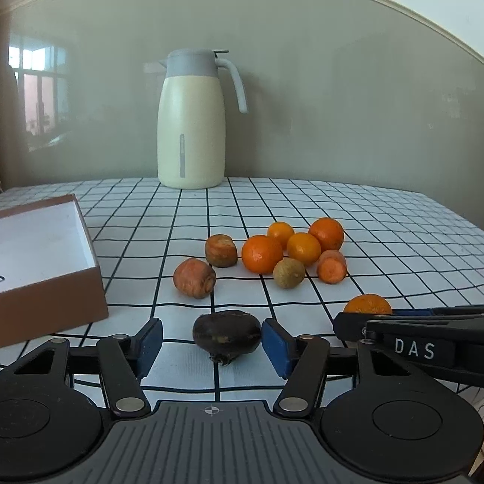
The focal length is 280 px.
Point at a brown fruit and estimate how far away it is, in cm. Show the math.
Location: (219, 247)
Opposite edges: (221, 234), (221, 267)
Apparent size = 267 - 234 = 33 px
True size: about 3.4 cm
Distance = focal length * true size / apparent size = 280 * 3.4 / 33 = 28.8 cm
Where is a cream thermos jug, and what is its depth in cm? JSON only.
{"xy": [190, 128], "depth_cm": 45.2}
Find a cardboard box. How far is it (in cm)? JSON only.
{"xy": [10, 276], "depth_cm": 23.9}
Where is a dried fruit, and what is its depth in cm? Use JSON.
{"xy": [231, 333], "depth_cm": 15.8}
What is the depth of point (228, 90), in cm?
53.4
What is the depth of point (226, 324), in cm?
16.2
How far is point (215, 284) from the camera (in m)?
0.247
